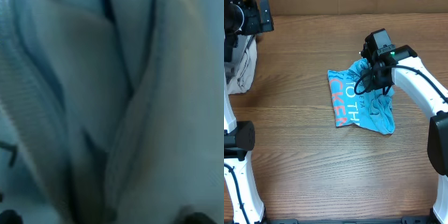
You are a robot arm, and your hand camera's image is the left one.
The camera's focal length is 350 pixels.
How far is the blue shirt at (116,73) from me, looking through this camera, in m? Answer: Approx. 0.098 meters.
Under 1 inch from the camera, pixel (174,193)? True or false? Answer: False.
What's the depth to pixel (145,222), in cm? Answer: Approx. 8.7 centimeters.
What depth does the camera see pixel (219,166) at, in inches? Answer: Approx. 3.7 inches.
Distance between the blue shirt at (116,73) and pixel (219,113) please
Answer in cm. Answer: Approx. 3.0 centimeters.
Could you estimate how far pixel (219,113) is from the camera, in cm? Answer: Approx. 9.6 centimeters.
